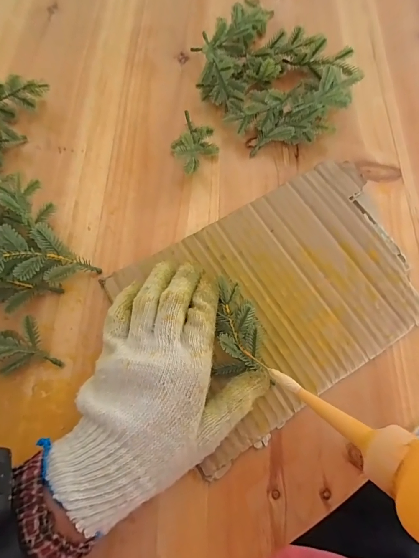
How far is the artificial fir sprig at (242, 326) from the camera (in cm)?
26.2
